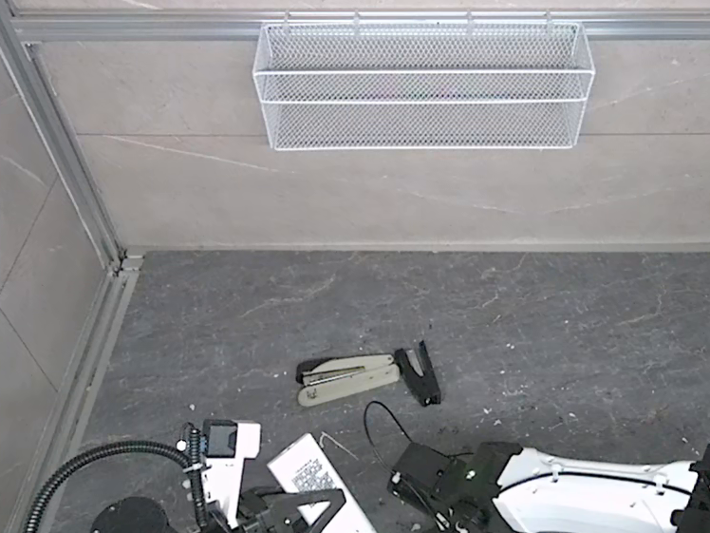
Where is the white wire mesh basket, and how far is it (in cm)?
(313, 95), 89.8 cm
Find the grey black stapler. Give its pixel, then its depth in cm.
(324, 378), 103.6 cm
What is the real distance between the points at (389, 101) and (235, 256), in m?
0.475
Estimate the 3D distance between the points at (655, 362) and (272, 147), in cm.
66.0
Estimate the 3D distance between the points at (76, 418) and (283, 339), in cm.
32.7
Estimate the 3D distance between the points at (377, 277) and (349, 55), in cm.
38.4
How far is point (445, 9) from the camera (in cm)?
92.4
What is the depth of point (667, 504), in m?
0.509
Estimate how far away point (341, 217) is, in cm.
120.0
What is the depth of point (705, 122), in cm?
107.3
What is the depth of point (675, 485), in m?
0.518
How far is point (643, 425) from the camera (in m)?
1.013
